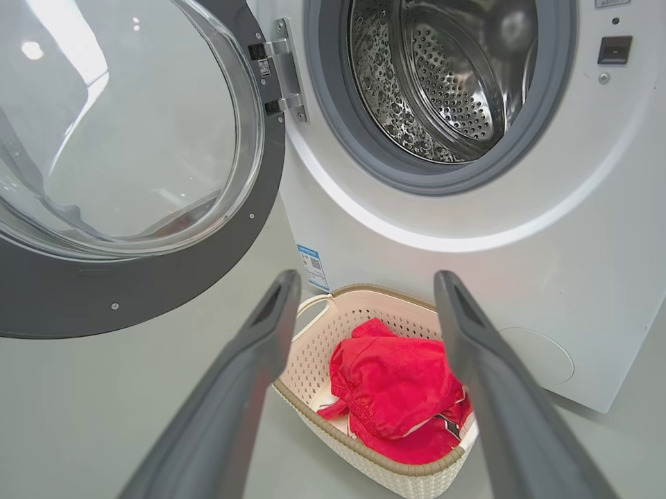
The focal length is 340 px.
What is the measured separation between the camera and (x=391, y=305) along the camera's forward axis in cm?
54.2

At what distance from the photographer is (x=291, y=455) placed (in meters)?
0.489

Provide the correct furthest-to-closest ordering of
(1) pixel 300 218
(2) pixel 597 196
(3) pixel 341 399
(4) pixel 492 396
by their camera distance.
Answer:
(1) pixel 300 218
(3) pixel 341 399
(2) pixel 597 196
(4) pixel 492 396

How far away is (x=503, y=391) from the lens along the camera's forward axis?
6.7cm

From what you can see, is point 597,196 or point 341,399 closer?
point 597,196

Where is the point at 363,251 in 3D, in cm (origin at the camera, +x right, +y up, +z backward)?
(5.0, -0.3, -57.4)

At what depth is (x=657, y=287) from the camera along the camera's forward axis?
0.306 m

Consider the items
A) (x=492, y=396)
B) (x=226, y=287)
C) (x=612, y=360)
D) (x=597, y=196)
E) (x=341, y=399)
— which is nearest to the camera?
(x=492, y=396)

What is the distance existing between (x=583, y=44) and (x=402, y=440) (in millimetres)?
475

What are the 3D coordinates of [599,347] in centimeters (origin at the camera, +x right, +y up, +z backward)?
(31.9, -11.7, -37.9)

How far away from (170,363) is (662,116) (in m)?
0.811

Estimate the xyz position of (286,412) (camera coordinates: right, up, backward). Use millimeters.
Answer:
(-80, -271, -552)

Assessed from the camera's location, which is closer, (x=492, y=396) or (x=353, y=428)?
(x=492, y=396)

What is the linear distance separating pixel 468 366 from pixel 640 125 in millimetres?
306

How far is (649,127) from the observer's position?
0.841ft

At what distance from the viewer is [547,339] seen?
420mm

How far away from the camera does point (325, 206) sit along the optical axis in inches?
22.94

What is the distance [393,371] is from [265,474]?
0.788 ft

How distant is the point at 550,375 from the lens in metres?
0.448

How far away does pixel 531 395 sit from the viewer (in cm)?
6.5

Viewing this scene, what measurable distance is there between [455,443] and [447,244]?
0.863 ft

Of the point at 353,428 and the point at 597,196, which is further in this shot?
the point at 353,428

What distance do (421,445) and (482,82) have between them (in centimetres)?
63.9
